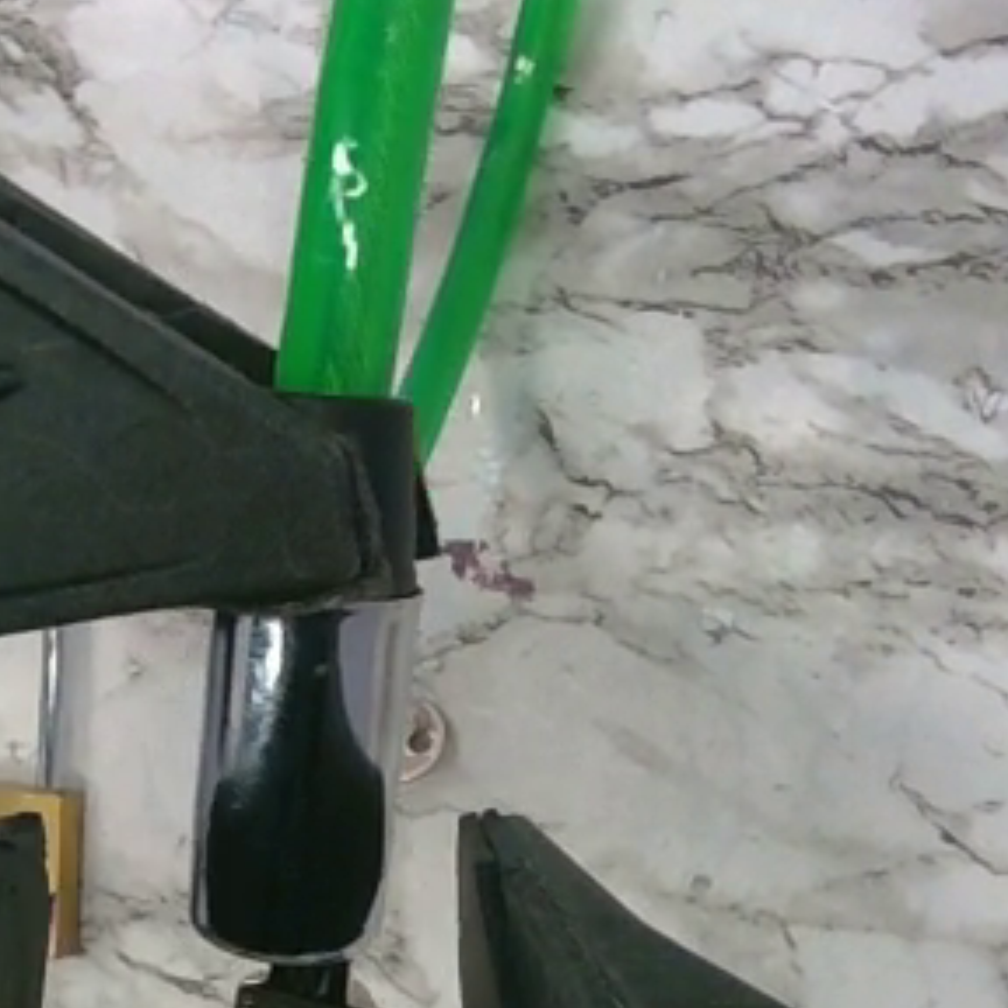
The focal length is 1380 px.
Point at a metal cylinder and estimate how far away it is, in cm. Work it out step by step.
Location: (306, 684)
Opposite edges: (199, 764), (394, 784)
Size in the image = sqrt((394 - 199)^2 + (784 - 764)^2) = 196 px
Physical size: about 2.0 cm
Distance = focal length * physical size / size in the image = 1380 * 2.0 / 196 = 14.1 cm
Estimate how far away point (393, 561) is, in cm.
13.3
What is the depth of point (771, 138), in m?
0.291
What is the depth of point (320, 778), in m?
0.139
